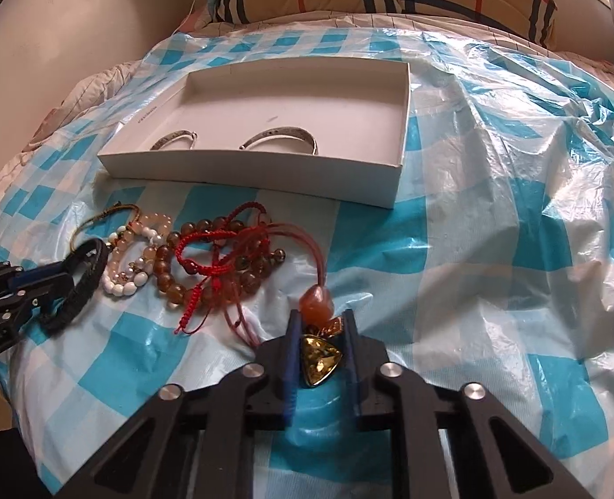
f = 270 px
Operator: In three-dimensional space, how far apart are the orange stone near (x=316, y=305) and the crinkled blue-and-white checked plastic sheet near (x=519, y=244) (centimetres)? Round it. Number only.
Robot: 11
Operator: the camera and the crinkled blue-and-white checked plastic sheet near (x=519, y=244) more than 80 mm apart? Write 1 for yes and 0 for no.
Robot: 1
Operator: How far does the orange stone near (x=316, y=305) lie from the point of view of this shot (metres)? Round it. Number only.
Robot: 0.11
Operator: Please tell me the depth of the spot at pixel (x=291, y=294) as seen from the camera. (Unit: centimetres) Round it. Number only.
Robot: 14
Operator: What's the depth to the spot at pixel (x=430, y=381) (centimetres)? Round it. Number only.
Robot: 10
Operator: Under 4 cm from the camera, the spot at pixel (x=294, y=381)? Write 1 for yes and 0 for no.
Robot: 0
